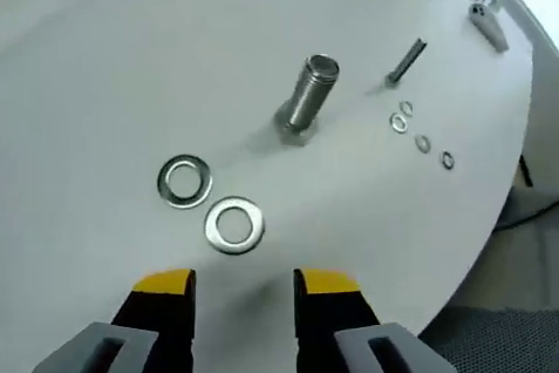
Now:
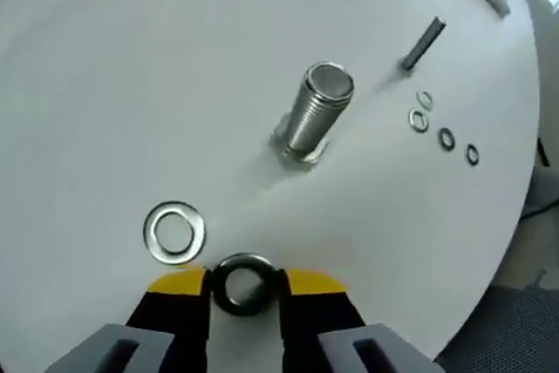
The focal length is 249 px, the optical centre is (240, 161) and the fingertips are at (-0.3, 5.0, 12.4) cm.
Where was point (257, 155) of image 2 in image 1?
[260, 128]
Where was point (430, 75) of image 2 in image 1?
[414, 88]
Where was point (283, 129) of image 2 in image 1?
[285, 108]
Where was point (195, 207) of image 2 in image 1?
[204, 161]
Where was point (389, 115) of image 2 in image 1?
[374, 116]
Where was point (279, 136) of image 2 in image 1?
[282, 114]
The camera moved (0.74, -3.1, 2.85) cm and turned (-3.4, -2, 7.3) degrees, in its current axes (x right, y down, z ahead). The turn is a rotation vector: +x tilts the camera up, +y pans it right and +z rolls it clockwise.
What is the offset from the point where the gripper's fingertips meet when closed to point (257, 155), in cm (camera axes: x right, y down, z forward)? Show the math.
Match in image 1: (260, 128)
Lens distortion: small
With the camera's turn undone = (260, 128) rotated by (3.4, 2, -7.3) degrees = (264, 110)
Disparity in y = 110 − 155 = -45 px
Pixels from centre = 110 − 161 = -51 px
Depth = (focal length × move down − pixels from centre × move ahead) ÷ disparity = (249 × (-3.1) − (-51) × 2.85) ÷ (-45) = (-771.9 − (-145.35)) ÷ (-45) = -626.55 ÷ (-45) = 13.9 cm
Right of the camera = (x − centre x) × depth ÷ focal length = (257 − 240) × 13.9 ÷ 249 = 0.9 cm
Down from the camera = (y − centre y) × depth ÷ focal length = (155 − 161) × 13.9 ÷ 249 = -0.3 cm
Offset = (right, down, depth) − fingertips = (0.9, -0.3, 13.9) − (-0.3, 5.0, 12.4) = (1.2, -5.3, 1.5) cm
Between the fingers? no
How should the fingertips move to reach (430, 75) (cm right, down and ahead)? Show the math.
Match in image 1: (414, 88)
Lens distortion: large, but it mostly cancels out here
With the camera's turn undone = (414, 88) rotated by (3.4, 2, -7.3) degrees = (419, 46)
Disparity in y = 46 − 75 = -29 px
Pixels from centre = 46 − 161 = -115 px
Depth = (focal length × move down − pixels from centre × move ahead) ÷ disparity = (249 × (-3.1) − (-115) × 2.85) ÷ (-29) = (-771.9 − (-327.75)) ÷ (-29) = -444.15 ÷ (-29) = 15.3 cm
Right of the camera ≈ 15.8 cm
Down from the camera ≈ -7.1 cm
Offset = (right, down, depth) − fingertips = (15.8, -7.1, 15.3) − (-0.3, 5.0, 12.4) = (16.1, -12.1, 2.9) cm
Between the fingers? no
